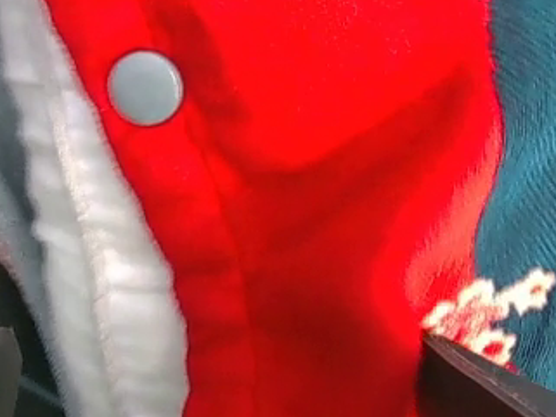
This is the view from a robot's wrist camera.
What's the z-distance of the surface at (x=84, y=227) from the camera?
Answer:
5.8 inches
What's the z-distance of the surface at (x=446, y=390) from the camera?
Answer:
5.1 inches
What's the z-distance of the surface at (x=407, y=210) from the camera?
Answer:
5.3 inches
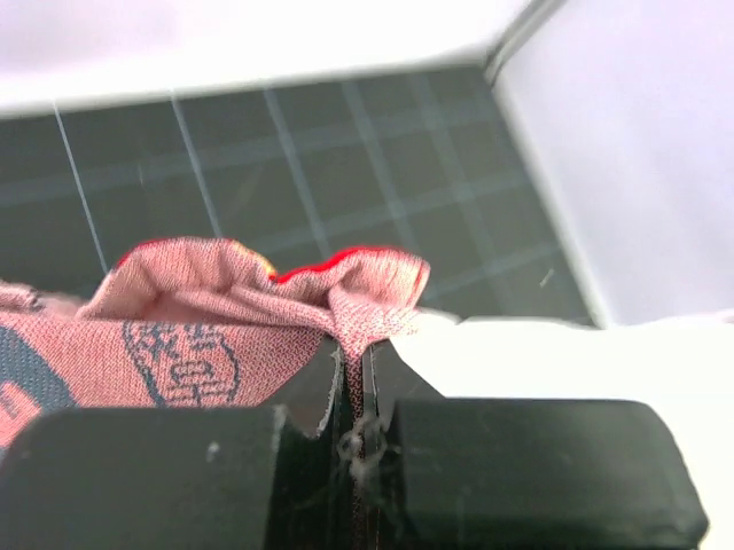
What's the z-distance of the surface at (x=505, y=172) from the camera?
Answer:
25.9 inches
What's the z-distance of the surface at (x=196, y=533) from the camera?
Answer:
1.2 inches
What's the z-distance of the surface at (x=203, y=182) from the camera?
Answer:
19.1 inches
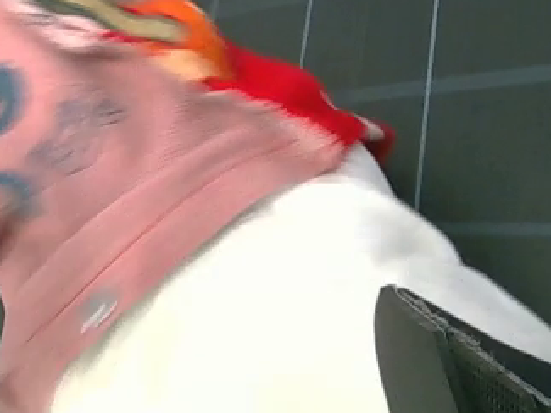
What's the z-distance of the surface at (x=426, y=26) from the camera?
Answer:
21.0 inches
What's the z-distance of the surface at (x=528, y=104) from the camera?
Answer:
18.6 inches
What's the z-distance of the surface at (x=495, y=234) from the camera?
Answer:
17.9 inches
